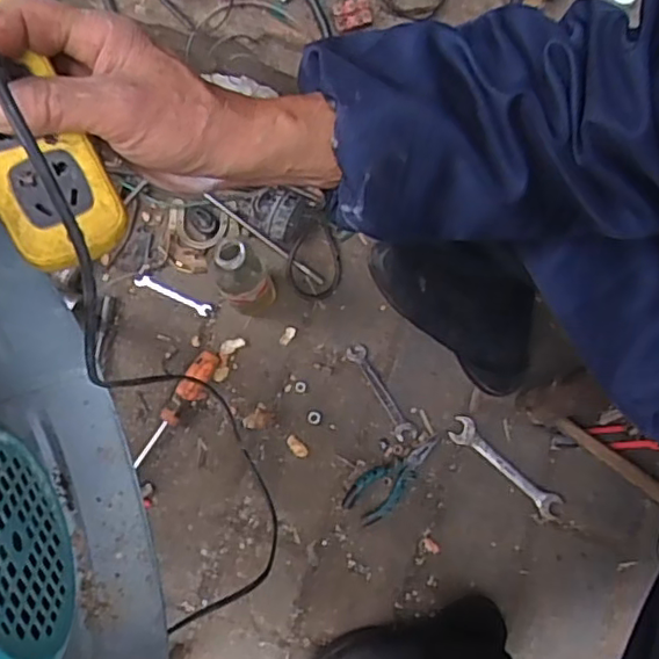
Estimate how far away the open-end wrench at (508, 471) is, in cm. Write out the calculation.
Opposite edges: (454, 418), (559, 506)
True size across the view ≈ 18.2 cm
Apparent size = √((559 − 454)² + (506 − 418)²) = 137 px
Focal length ≈ 680 px
Distance from the camera = focal length × true size / apparent size = 680 × 18.2 / 137 = 90.3 cm
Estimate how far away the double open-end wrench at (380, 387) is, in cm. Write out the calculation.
Opposite edges: (352, 345), (411, 440)
True size across the view ≈ 15.0 cm
Apparent size = √((411 − 352)² + (440 − 345)²) = 112 px
Distance from the camera = focal length × true size / apparent size = 680 × 15.0 / 112 = 91.1 cm
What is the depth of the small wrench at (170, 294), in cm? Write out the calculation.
Opposite edges: (135, 277), (214, 314)
True size across the view ≈ 12.2 cm
Apparent size = √((214 − 135)² + (314 − 277)²) = 87 px
Distance from the camera = focal length × true size / apparent size = 680 × 12.2 / 87 = 95.4 cm
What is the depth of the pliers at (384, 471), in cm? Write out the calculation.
Opposite edges: (435, 436), (364, 525)
True size across the view ≈ 15.1 cm
Apparent size = √((435 − 364)² + (525 − 436)²) = 114 px
Distance from the camera = focal length × true size / apparent size = 680 × 15.1 / 114 = 90.1 cm
